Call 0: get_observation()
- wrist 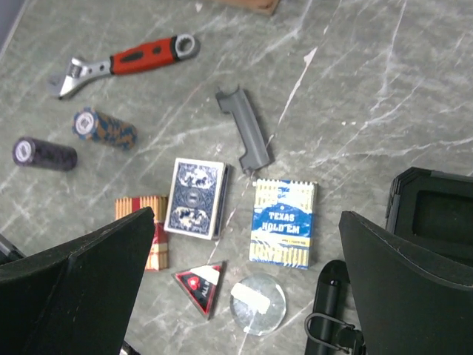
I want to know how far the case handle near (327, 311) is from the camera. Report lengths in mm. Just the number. 312
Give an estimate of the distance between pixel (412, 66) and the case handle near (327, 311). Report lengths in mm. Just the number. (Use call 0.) 272
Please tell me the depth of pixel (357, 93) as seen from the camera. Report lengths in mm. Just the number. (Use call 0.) 350
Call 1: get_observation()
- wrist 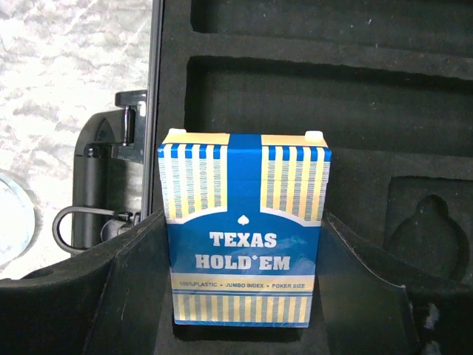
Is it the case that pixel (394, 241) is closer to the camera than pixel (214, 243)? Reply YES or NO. NO
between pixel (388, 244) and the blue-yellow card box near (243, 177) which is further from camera pixel (388, 244)
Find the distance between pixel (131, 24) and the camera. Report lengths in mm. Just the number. 210
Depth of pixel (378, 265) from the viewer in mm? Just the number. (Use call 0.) 100
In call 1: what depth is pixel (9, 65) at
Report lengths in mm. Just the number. 212
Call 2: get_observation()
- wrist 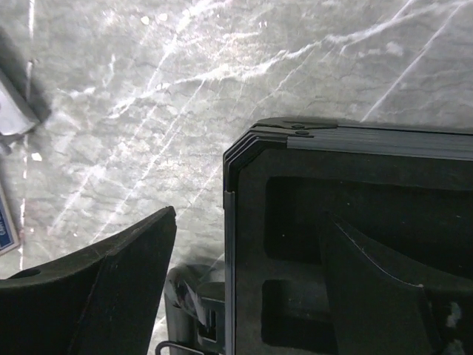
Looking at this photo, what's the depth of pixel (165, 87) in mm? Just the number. 188
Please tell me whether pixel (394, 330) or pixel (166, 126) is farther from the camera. pixel (166, 126)
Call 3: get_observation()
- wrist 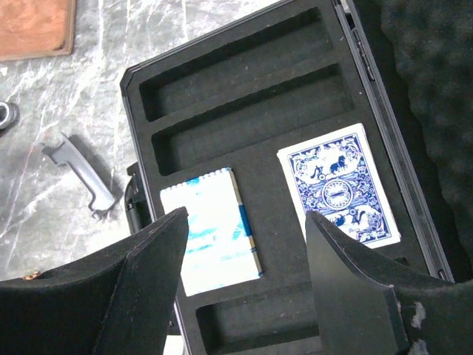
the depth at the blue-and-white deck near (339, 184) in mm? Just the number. 234
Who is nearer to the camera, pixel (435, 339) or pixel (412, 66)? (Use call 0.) pixel (435, 339)
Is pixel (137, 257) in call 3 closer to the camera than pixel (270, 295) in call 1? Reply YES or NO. YES
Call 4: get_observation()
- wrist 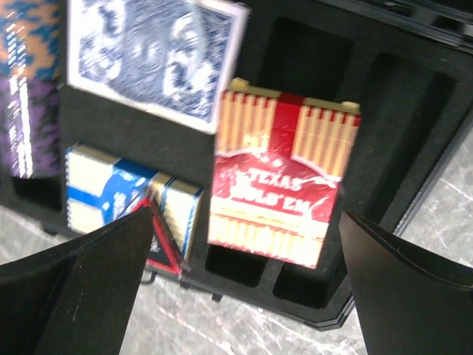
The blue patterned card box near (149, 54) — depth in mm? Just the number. 164
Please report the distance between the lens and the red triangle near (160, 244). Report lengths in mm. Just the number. 212
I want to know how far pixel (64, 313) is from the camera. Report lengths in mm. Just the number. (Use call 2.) 66
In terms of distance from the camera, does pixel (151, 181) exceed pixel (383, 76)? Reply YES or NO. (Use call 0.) YES
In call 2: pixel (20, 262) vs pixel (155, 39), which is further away pixel (20, 262)
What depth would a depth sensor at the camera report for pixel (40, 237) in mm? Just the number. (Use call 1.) 218
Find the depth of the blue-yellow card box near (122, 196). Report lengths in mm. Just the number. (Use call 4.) 212
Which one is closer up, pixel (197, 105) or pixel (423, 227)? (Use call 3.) pixel (423, 227)
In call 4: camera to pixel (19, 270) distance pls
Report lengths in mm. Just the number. 81
